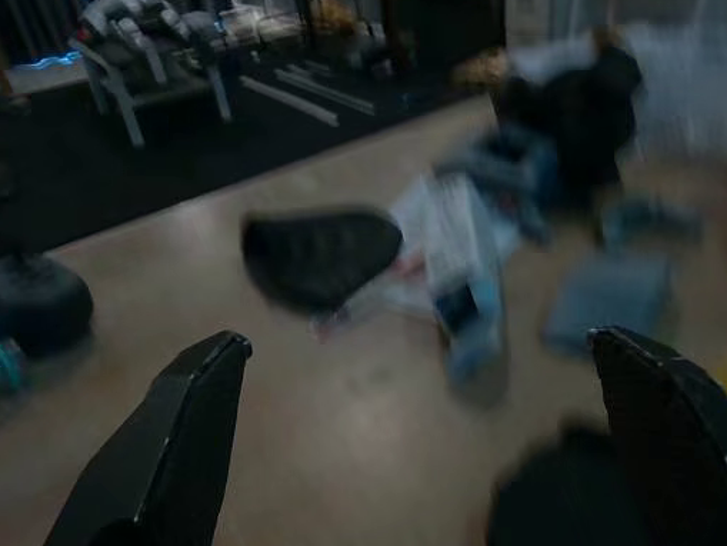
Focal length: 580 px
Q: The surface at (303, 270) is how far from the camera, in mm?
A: 357 mm
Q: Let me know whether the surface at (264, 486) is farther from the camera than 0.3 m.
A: no
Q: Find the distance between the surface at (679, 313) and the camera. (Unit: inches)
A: 12.0 in
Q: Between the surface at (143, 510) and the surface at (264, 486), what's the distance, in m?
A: 0.194 m
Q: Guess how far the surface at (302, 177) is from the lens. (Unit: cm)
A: 51.0 cm
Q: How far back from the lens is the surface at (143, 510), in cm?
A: 6.5 cm
